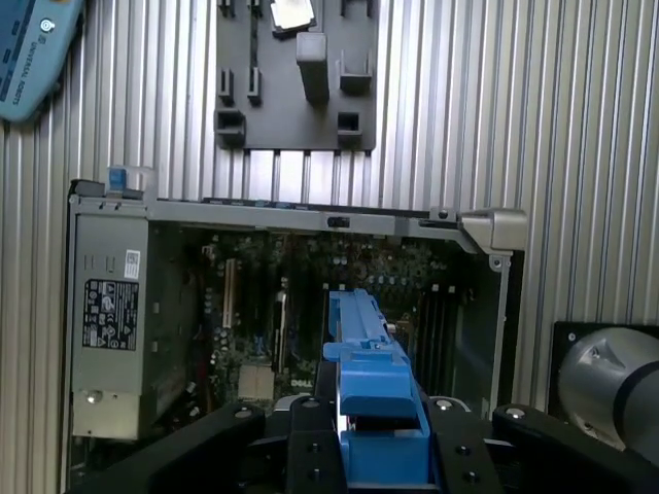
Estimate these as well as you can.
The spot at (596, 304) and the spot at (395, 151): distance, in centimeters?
33.7 cm

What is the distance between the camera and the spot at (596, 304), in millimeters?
541 mm

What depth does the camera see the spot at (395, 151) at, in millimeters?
535 mm

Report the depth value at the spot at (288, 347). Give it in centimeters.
52.2 cm

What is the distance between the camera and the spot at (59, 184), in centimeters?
53.6 cm

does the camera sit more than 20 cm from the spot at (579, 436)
no

